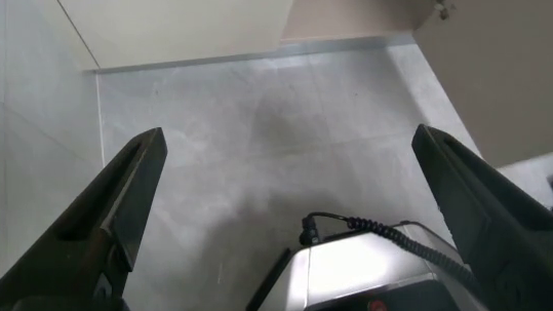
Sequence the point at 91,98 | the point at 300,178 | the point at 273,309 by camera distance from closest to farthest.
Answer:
the point at 273,309 → the point at 91,98 → the point at 300,178

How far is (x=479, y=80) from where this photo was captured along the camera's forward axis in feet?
2.438

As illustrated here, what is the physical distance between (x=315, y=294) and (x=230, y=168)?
0.368 meters

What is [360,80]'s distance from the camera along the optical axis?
0.927 meters

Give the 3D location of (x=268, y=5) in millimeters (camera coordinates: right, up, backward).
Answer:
(-16, 279, -614)

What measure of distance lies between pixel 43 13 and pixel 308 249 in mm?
552

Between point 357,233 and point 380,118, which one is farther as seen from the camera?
point 380,118

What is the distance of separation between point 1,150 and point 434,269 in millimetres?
647

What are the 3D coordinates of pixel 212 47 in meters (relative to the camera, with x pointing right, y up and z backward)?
(-0.135, 0.227, -0.692)

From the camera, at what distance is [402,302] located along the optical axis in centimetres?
53.5

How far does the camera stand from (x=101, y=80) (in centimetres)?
75.7

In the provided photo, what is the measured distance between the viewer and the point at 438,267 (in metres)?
0.565

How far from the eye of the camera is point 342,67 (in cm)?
92.4

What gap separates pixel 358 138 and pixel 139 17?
0.588 metres

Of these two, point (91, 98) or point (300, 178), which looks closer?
point (91, 98)

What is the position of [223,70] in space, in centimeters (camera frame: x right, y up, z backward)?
(-13.8, 21.8, -84.5)

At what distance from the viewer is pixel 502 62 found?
0.681m

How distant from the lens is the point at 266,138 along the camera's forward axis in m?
0.830

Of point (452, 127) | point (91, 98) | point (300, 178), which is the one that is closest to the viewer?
point (91, 98)

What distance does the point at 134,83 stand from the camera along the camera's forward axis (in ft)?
2.580

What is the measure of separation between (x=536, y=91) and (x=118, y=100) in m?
0.880

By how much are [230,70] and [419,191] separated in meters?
0.582

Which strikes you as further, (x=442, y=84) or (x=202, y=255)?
(x=442, y=84)
